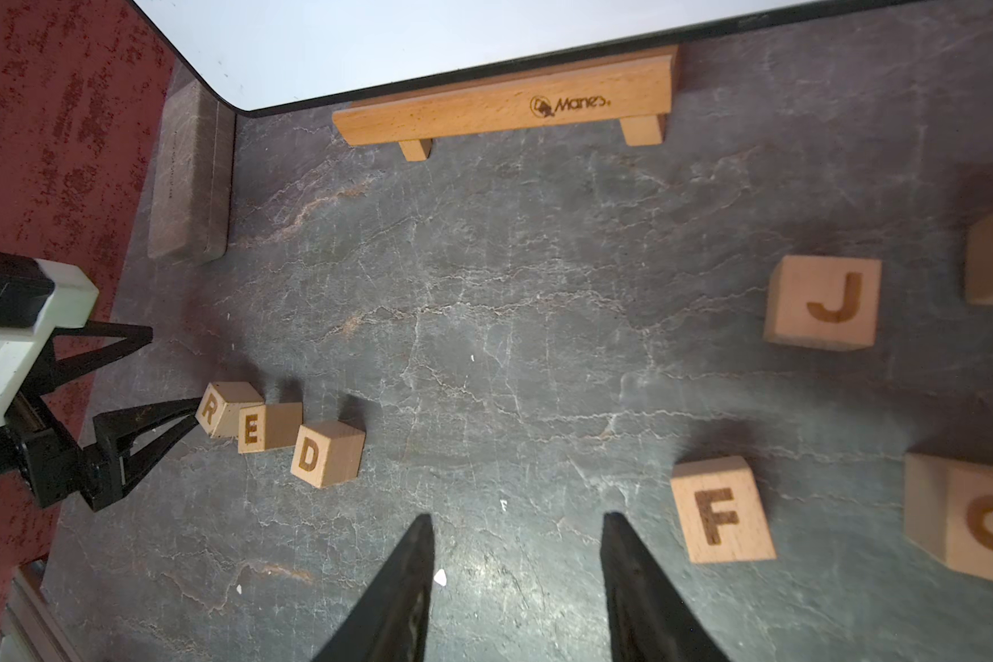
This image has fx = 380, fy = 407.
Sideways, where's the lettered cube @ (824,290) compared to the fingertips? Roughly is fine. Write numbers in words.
right: eleven centimetres
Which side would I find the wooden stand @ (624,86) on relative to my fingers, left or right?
right
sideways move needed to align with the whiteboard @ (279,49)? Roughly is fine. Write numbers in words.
left: fourteen centimetres
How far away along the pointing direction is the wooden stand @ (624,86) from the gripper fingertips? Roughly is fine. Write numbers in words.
twelve centimetres
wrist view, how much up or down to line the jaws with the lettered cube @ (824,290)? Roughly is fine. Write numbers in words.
up: three centimetres
